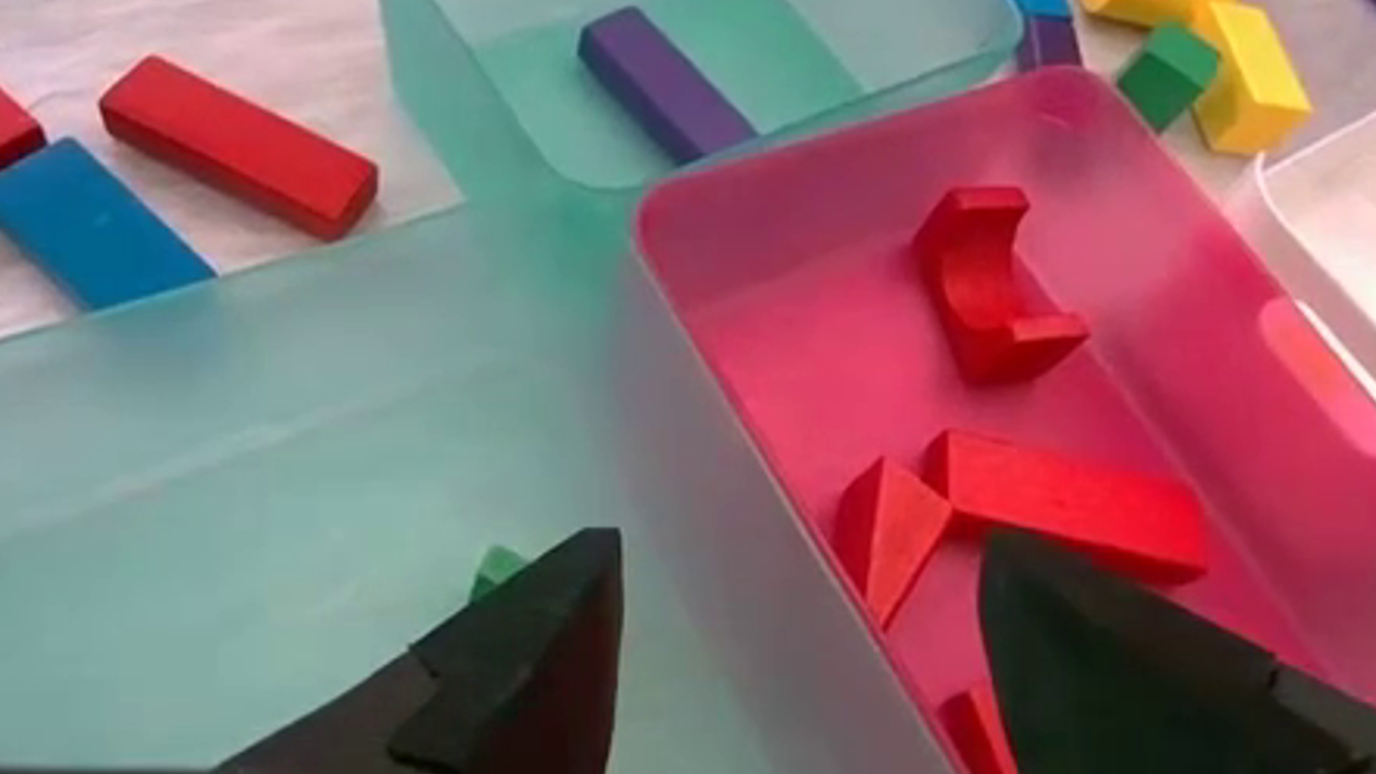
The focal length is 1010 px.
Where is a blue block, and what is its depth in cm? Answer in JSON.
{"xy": [60, 204], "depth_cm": 27.6}
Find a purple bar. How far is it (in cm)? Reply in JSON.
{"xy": [678, 107], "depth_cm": 34.7}
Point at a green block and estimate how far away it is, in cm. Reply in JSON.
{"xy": [1171, 73], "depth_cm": 41.4}
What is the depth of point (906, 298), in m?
0.355
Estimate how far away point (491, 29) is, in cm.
35.6
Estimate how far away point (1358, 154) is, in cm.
41.7
